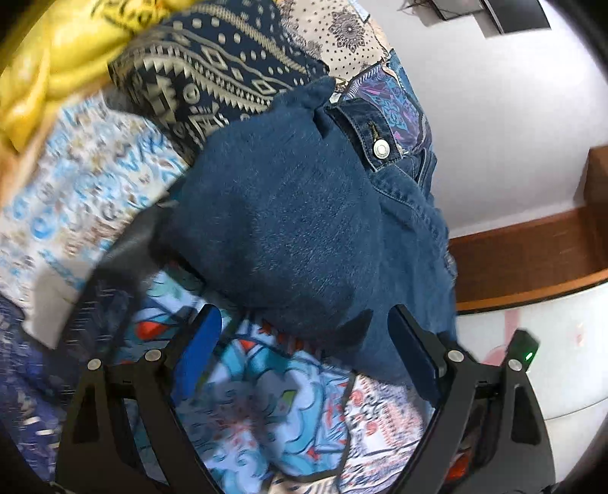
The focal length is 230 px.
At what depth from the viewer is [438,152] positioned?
1366 mm

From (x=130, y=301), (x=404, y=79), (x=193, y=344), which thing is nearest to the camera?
(x=193, y=344)

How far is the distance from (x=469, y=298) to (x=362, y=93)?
6.120 ft

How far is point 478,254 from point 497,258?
21.4cm

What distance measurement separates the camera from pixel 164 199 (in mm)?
127

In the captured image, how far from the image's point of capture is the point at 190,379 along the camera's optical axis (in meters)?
0.07

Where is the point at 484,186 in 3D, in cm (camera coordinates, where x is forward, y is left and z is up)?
(142.4, -148.8, 48.8)

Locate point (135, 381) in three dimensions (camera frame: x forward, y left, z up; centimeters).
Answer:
(5.0, 5.2, -4.2)

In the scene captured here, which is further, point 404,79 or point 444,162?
point 444,162

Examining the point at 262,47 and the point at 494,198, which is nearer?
the point at 262,47

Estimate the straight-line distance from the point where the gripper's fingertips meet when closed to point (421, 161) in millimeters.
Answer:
260

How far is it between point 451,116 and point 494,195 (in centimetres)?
88.2

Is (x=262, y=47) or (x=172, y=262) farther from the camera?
(x=262, y=47)

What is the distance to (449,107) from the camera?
1.03m

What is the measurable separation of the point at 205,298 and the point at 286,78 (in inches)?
7.79

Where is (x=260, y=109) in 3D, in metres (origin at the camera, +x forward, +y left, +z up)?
(0.152, 0.032, 0.104)

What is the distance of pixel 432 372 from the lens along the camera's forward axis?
0.200ft

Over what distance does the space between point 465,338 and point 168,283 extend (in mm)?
1450

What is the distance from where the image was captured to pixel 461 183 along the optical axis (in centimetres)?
150.8

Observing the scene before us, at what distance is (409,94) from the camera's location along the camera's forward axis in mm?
445

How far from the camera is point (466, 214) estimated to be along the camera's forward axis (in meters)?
1.77

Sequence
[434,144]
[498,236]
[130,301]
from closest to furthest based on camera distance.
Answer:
[130,301], [434,144], [498,236]

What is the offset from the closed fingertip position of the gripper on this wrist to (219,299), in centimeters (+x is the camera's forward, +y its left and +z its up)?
(0.2, 5.0, 0.2)

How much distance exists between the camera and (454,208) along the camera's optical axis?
5.801 feet

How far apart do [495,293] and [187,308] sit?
2.07 metres

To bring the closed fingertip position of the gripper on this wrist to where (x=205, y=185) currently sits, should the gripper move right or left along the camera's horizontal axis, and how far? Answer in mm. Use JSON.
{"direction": "left", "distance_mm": 45}

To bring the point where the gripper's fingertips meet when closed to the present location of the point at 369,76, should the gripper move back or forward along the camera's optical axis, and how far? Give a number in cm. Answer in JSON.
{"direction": "forward", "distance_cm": 24.6}
